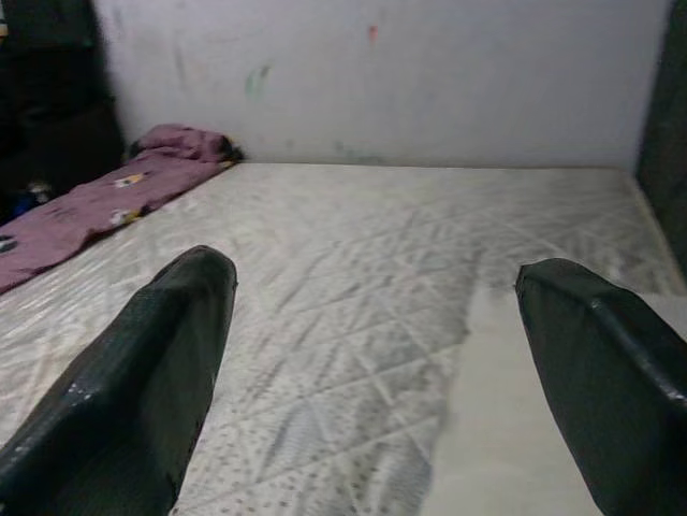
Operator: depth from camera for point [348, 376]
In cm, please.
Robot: I'd estimate 61.8 cm.
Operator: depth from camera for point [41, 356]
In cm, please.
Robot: I'd estimate 74.4 cm.
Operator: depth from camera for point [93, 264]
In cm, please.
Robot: I'd estimate 102.5 cm.
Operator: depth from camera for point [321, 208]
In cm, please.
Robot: I'd estimate 114.2 cm.
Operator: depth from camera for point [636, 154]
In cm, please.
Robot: I'd estimate 108.8 cm.
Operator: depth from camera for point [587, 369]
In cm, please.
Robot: I'd estimate 7.5 cm.
